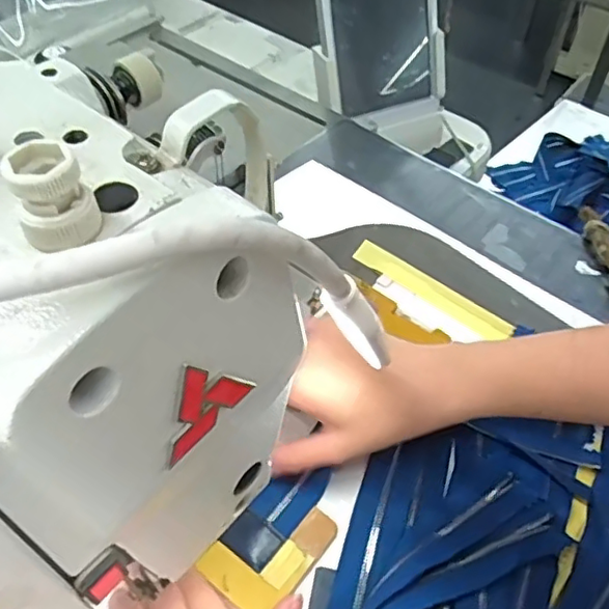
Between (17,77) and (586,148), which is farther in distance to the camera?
(586,148)

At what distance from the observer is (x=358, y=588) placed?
0.354m

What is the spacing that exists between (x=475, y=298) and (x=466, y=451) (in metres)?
0.137

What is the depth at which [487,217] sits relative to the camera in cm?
55.5

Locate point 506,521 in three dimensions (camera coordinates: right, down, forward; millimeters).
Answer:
(122, 130, 373)

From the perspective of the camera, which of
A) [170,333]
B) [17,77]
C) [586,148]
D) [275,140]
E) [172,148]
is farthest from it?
[586,148]

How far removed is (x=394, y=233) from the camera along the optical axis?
538 mm

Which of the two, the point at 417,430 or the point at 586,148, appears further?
the point at 586,148

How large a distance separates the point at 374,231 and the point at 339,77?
11.07 inches

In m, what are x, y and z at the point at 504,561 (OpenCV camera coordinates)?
(0.115, 0.147, 0.355)

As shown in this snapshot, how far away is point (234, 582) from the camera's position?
1.148 feet

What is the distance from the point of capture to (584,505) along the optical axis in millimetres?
388

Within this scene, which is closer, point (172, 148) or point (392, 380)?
point (172, 148)

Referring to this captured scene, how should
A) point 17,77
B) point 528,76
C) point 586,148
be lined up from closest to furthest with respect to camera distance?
point 17,77 < point 586,148 < point 528,76

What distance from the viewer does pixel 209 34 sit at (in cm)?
104.3

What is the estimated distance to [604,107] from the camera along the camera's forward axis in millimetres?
2219

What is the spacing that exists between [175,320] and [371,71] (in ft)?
2.163

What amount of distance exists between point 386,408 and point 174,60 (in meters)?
0.557

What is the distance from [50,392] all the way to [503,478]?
0.317 m

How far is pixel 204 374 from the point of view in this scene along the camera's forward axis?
0.191 metres

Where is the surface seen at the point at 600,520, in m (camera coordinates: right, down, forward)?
(0.181, 0.132, 0.378)

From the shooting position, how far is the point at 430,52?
774 millimetres
